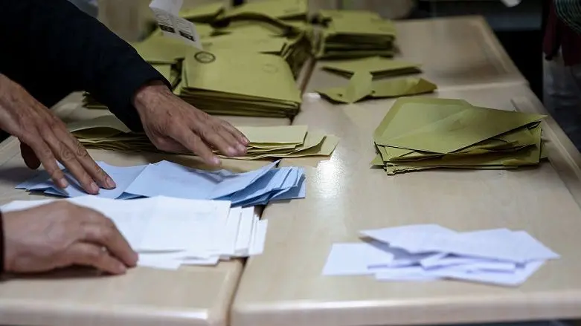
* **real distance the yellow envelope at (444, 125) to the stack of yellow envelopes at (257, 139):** 0.27 metres.
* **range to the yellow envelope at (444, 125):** 1.45 metres.
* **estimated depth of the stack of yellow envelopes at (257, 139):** 1.48 metres.
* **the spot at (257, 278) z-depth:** 1.15 metres.
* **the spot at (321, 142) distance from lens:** 1.47 metres.
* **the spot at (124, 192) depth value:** 1.33 metres.
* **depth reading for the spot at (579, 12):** 1.49 metres.
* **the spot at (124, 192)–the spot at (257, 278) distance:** 0.27 metres.
